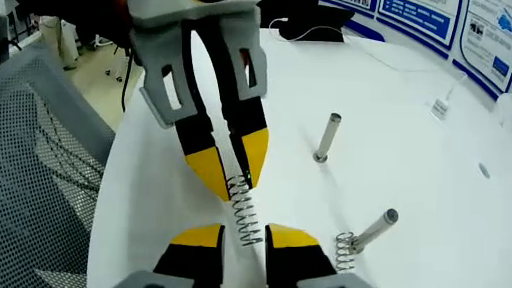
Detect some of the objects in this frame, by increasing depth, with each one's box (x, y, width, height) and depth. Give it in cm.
- silver metal rod: [351, 209, 48, 45], 10.5 cm
- silver metal rod: [313, 113, 28, 50], 21.4 cm

